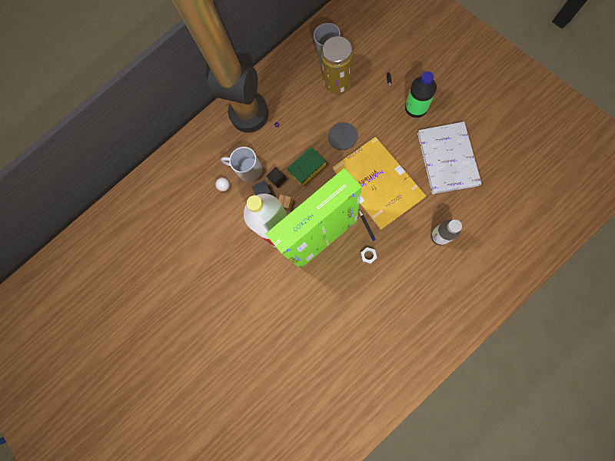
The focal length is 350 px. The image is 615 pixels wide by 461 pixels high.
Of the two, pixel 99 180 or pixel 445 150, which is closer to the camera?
pixel 445 150

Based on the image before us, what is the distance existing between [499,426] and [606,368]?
50.3cm

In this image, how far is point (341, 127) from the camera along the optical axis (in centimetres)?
102.6

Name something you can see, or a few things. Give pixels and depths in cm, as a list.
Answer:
- sponge (307, 166): 98.3 cm
- box (318, 220): 67.1 cm
- ball (222, 184): 99.2 cm
- cube (261, 188): 97.3 cm

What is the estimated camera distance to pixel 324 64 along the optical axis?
0.948 meters

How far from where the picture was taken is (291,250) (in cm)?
70.1

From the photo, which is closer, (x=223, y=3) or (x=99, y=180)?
(x=223, y=3)

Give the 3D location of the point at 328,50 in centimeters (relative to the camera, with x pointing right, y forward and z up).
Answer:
(5.6, 92.3, 48.1)

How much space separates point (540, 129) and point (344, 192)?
68.2 cm

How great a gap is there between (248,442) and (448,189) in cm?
84.5

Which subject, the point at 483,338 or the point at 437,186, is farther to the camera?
the point at 437,186

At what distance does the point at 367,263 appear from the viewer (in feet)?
3.076

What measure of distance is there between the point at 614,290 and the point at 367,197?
1303 millimetres

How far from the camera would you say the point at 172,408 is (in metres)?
0.917

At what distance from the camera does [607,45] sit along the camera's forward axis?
1.706 meters

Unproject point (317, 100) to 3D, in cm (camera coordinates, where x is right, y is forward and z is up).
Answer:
(2.9, 105.7, 39.9)

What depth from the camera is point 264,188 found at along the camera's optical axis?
3.191 ft

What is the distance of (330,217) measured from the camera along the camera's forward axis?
697mm
